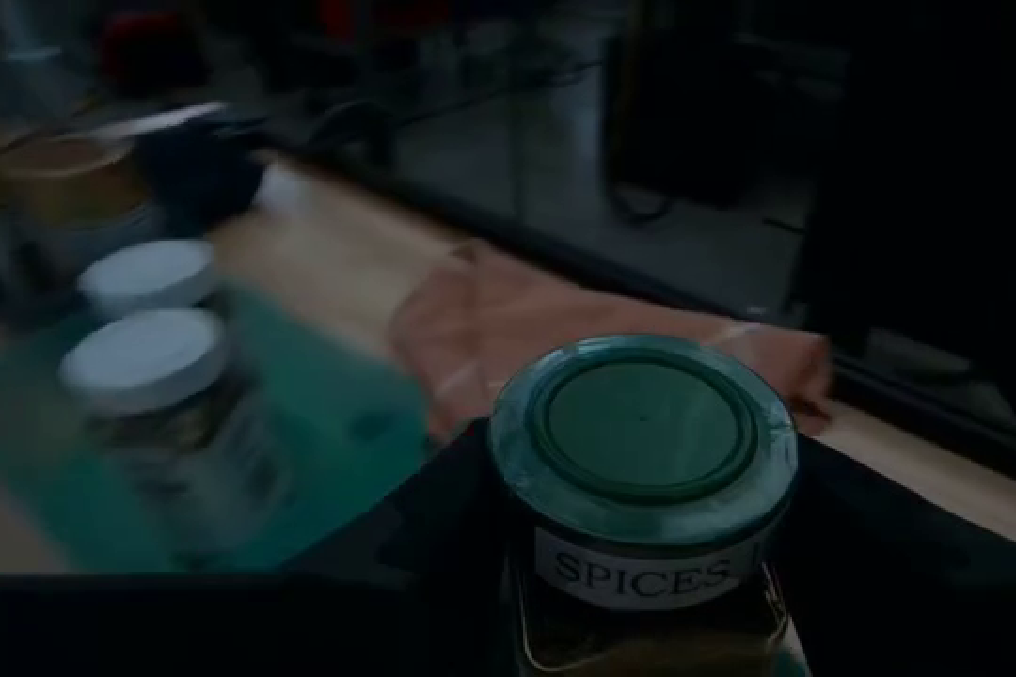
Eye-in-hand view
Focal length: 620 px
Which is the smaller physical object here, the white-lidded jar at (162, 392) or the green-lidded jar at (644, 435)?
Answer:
The green-lidded jar
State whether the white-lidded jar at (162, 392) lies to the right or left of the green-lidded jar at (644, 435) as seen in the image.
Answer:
Left
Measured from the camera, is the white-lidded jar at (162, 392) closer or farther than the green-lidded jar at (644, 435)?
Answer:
Farther
